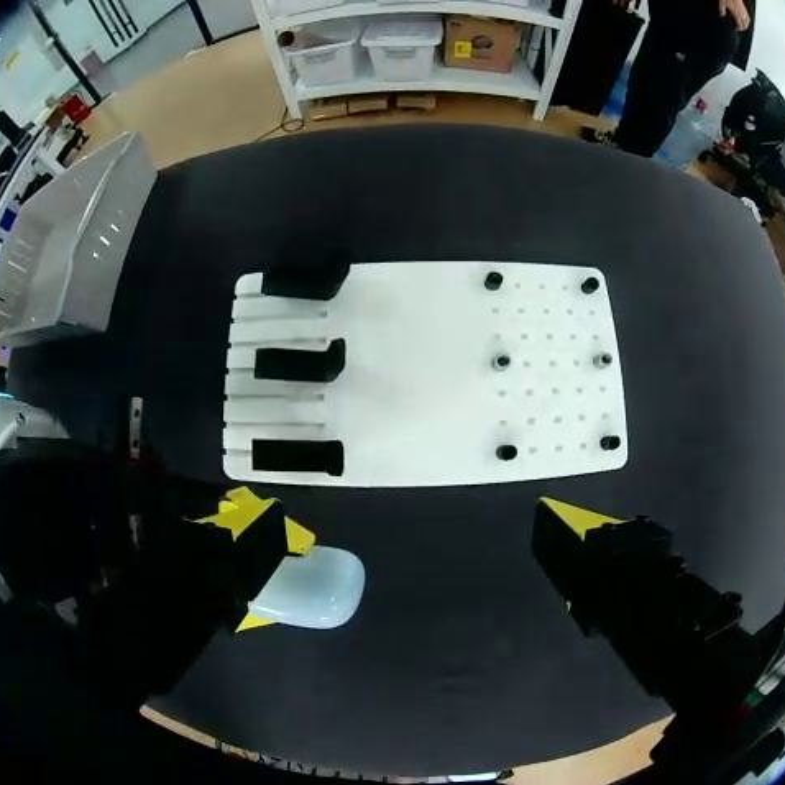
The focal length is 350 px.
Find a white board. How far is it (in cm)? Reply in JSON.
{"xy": [421, 409], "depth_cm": 22.7}
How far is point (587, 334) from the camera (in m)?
0.24
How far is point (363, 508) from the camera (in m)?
0.22
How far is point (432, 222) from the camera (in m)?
0.26
